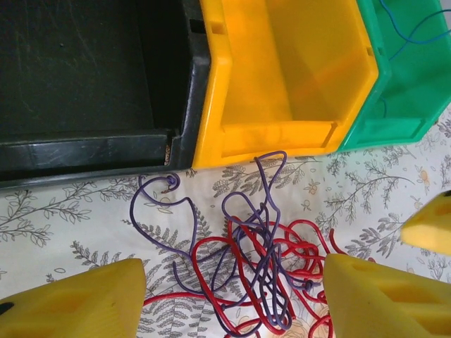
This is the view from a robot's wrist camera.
If the photo were mistakenly rotated 180 degrees and then flipped top-to-bottom, which side of centre would the green plastic bin at (402,108) be on, right or left?
=> Left.
To blur out the part of the green plastic bin at (402,108) for privacy, which half of the image can stay sharp, left or right?
=> Left.
If a printed copy of the photo were rotated by 180 degrees once, where would the black rectangular plastic bin at (103,77) be, left or right?
=> Right.
